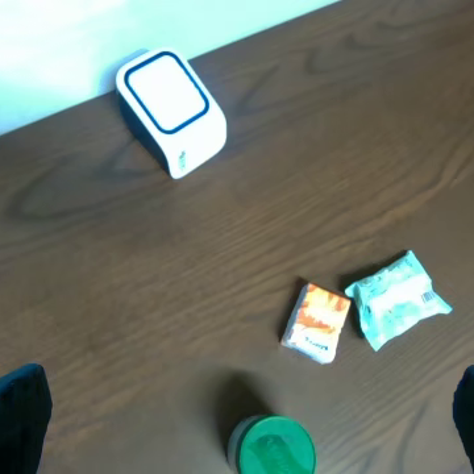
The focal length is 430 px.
which direction should the robot hand go, and how much, to face the jar straight on
I need it in cm. Roughly is fine. Just the number. Use signs: + is right and up. [+2, -24]
Are the gripper fingertips closer than 20cm to the orange packet at (319, 323)? no
Is the teal packet at (398, 299) on the gripper's right or left side? right
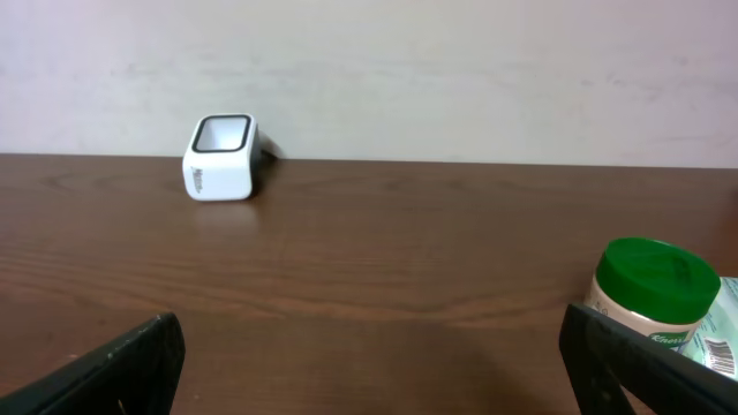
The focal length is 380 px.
Are the gripper fingertips closer than 15cm to the bottle at (657, 293)? no
